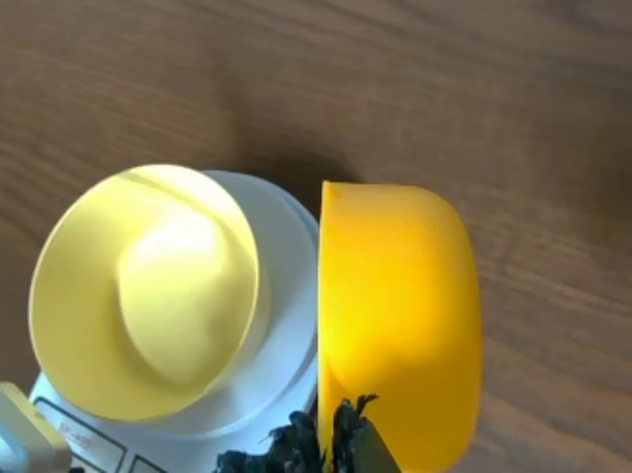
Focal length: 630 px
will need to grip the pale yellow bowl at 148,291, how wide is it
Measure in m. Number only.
0.118
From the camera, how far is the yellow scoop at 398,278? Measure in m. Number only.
0.115
